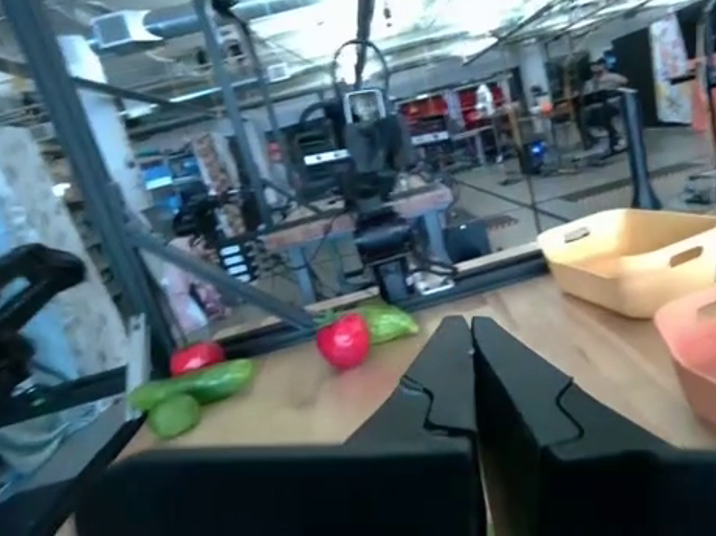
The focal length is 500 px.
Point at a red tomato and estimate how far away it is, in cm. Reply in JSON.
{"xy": [346, 335], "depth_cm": 61.5}
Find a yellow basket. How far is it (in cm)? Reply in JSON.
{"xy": [625, 278], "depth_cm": 52.1}
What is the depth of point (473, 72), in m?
5.013
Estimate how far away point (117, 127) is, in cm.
466.5
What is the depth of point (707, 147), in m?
4.340
